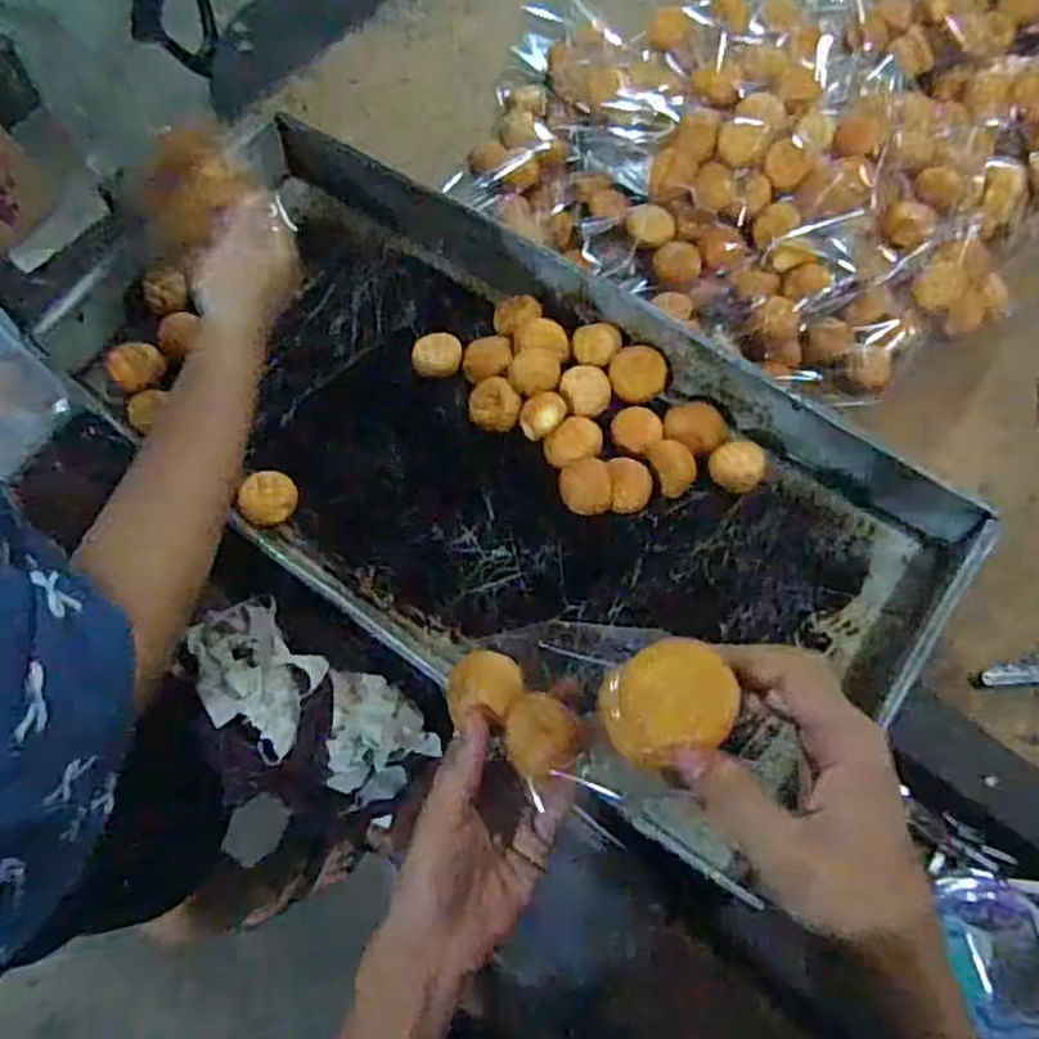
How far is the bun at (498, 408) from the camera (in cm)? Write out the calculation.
Endpoints: (495, 376), (495, 432)
Physical size ≈ 5.3 cm
Size in pixels = 432 − 376 = 56 px
Focal length ≈ 800 px
Distance = focal length × physical size / size in pixels = 800 × 5.3 / 56 = 75.7 cm
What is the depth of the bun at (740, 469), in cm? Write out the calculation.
Endpoints: (707, 466), (767, 466)
Physical size ≈ 5.4 cm
Size in pixels = 767 − 707 = 60 px
Distance = focal length × physical size / size in pixels = 800 × 5.4 / 60 = 72.0 cm
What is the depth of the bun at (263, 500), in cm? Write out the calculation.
Endpoints: (235, 500), (298, 500)
Physical size ≈ 5.8 cm
Size in pixels = 298 − 235 = 63 px
Distance = focal length × physical size / size in pixels = 800 × 5.8 / 63 = 73.7 cm
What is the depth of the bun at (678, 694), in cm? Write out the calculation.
Endpoints: (598, 700), (742, 700)
Physical size ≈ 6.4 cm
Size in pixels = 742 − 598 = 144 px
Distance = focal length × physical size / size in pixels = 800 × 6.4 / 144 = 35.6 cm
